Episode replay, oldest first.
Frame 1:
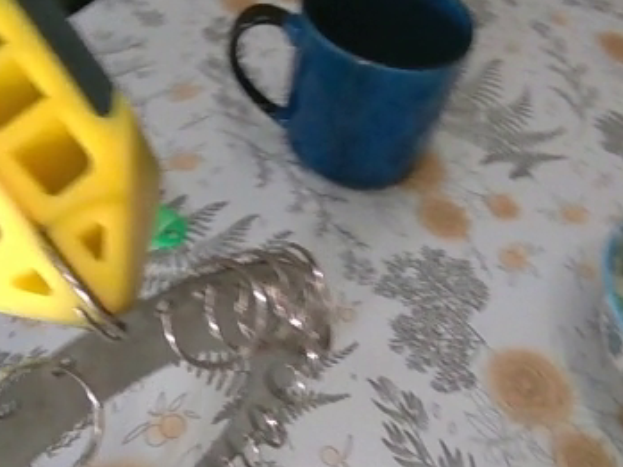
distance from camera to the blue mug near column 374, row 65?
About 322 mm from the camera.
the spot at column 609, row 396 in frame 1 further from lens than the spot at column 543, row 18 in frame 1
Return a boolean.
False
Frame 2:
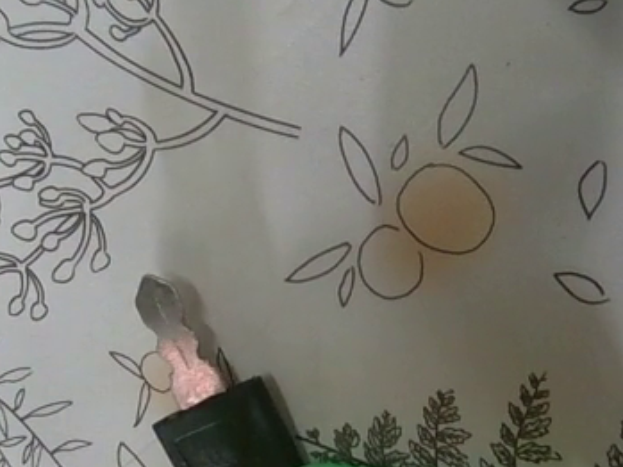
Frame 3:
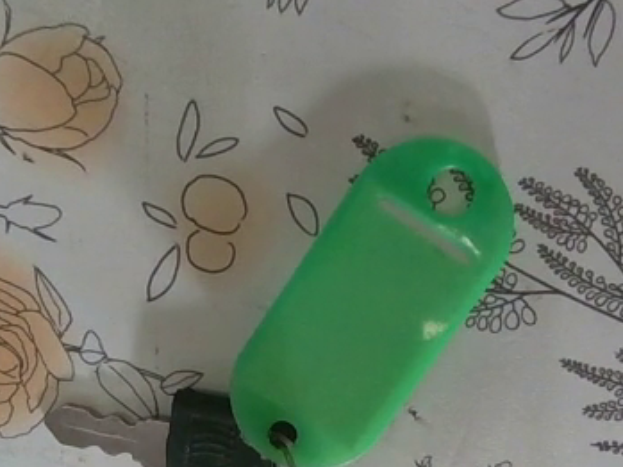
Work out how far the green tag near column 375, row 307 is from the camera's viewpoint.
Somewhere near 90 mm.
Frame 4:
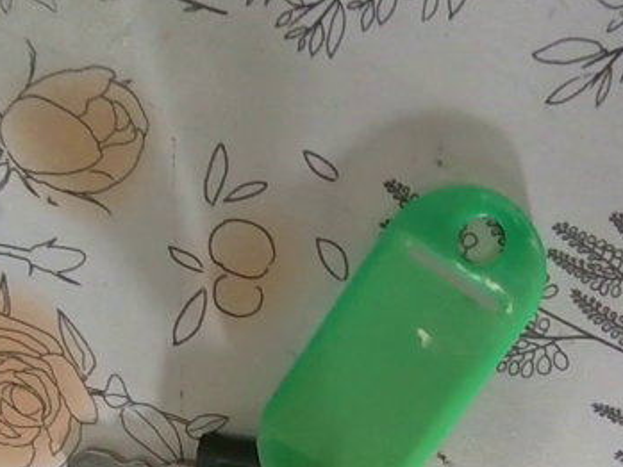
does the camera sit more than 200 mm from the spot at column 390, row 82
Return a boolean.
False
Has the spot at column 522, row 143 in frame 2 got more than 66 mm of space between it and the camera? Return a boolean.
True
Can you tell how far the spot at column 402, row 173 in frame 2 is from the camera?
Estimated at 93 mm.
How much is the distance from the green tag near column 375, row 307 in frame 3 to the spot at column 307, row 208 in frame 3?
They're about 16 mm apart.
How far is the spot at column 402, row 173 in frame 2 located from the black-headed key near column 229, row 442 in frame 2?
It comes to 44 mm.
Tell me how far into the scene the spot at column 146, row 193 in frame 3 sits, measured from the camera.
Roughly 94 mm from the viewpoint.
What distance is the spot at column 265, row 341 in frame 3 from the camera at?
That's 92 mm.
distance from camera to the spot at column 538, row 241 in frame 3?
Around 93 mm.
